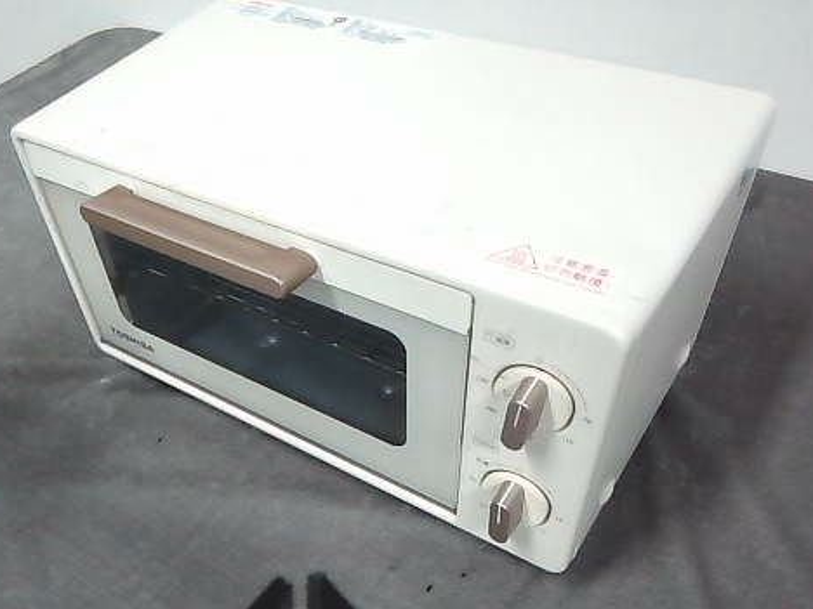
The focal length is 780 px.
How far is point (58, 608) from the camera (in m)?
0.471
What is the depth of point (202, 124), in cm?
43.5
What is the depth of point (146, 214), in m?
0.409
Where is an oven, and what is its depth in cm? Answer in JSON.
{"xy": [403, 261], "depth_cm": 34.1}
